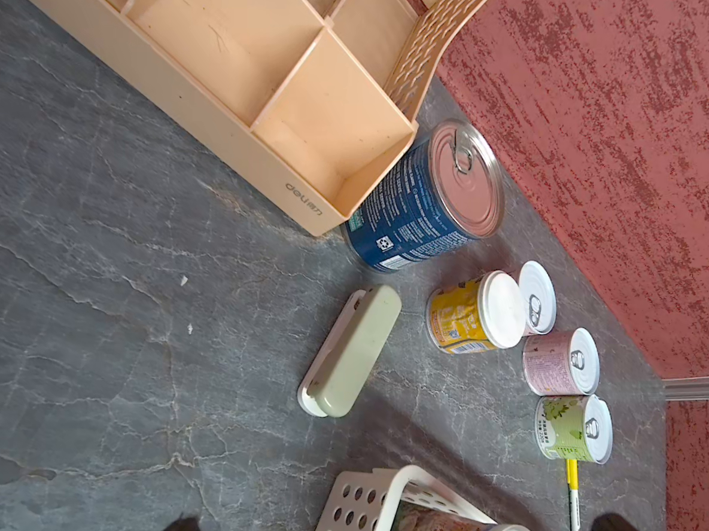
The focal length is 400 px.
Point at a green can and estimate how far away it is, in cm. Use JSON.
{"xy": [574, 418], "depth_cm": 47.1}
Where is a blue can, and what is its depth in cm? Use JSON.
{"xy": [434, 204], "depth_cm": 27.5}
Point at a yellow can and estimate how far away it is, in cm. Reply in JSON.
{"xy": [478, 314], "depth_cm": 35.4}
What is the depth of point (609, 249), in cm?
65.9
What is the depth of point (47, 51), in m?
0.23
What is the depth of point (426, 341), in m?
0.40
